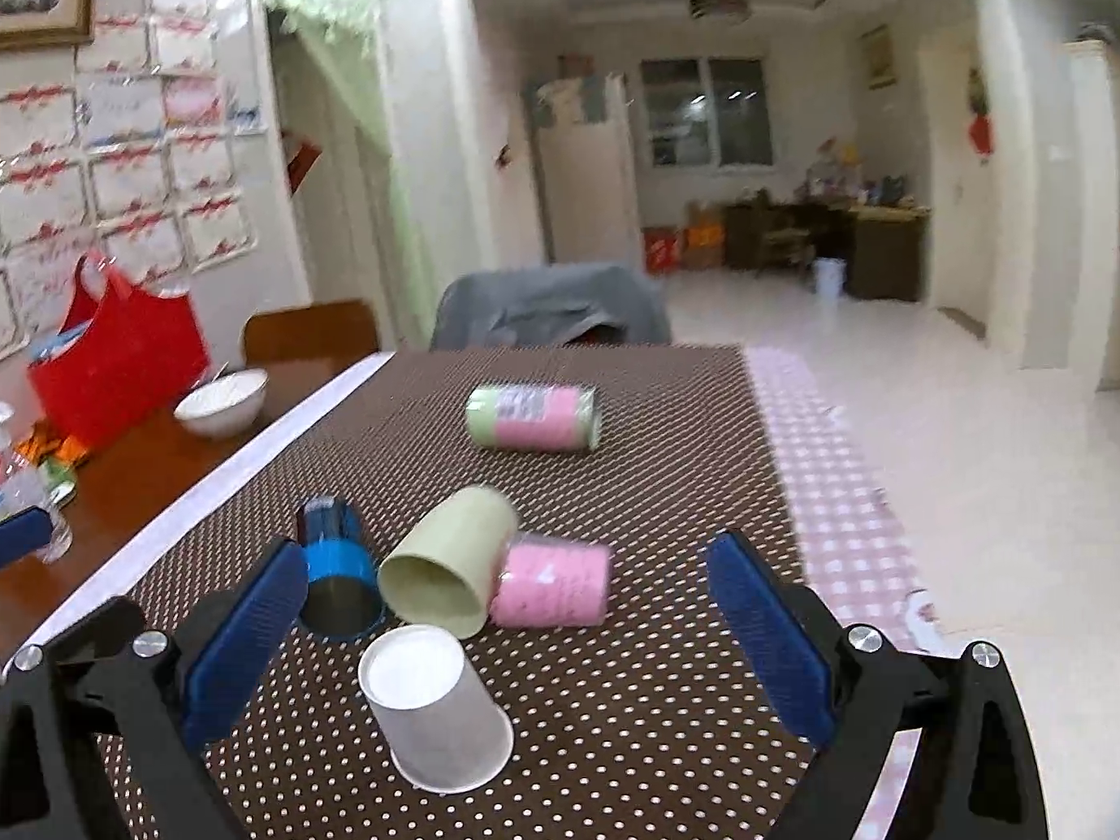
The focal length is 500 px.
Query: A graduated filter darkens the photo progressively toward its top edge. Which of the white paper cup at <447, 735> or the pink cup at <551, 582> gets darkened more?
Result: the pink cup
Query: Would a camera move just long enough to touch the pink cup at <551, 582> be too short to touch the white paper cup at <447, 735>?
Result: no
